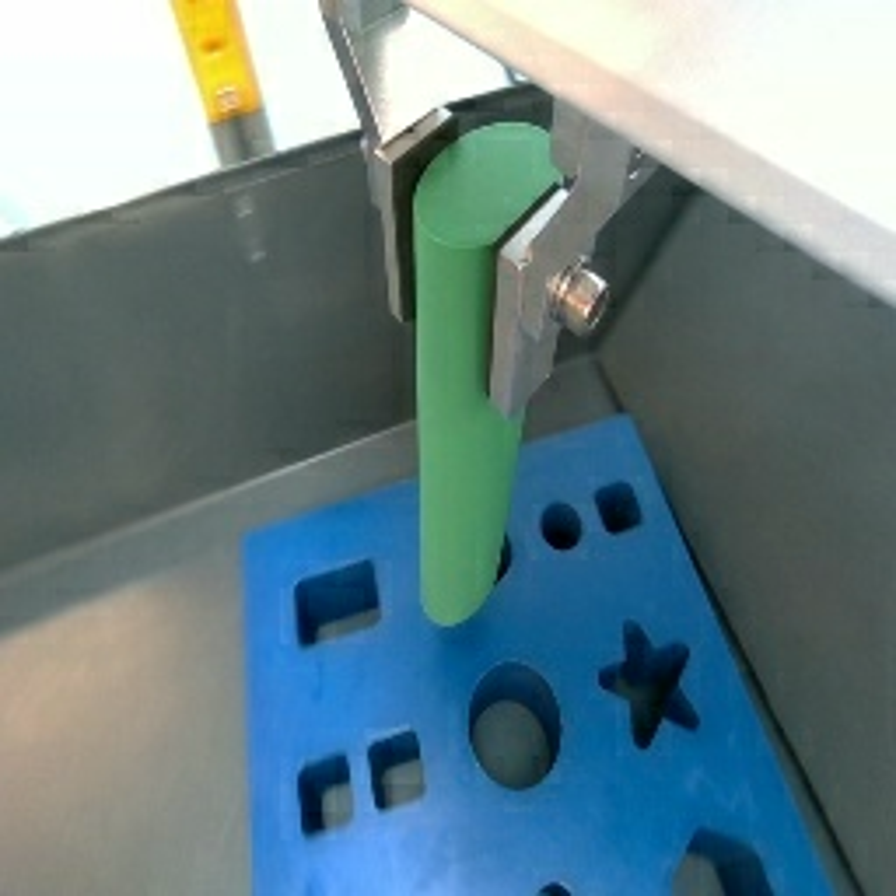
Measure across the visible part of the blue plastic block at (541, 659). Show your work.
Real size: about 23.2 cm
Endpoints: (251, 667), (730, 655)
Size in the image = sqrt((730 - 251)^2 + (667 - 655)^2) = 479 px
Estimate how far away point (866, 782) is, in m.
0.255
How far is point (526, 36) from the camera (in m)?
0.078
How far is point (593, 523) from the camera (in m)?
0.293
